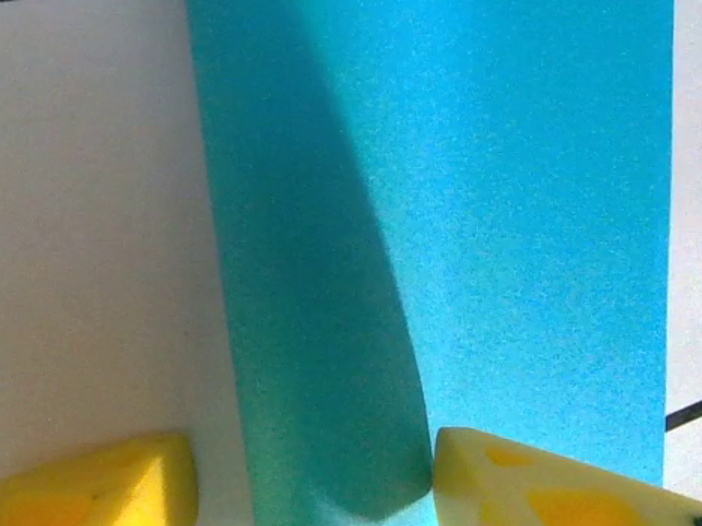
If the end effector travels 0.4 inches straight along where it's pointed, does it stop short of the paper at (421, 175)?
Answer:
yes
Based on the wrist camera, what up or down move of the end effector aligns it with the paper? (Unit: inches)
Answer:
About 1.5 inches up.
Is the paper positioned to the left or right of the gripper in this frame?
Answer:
From what I can see, right.
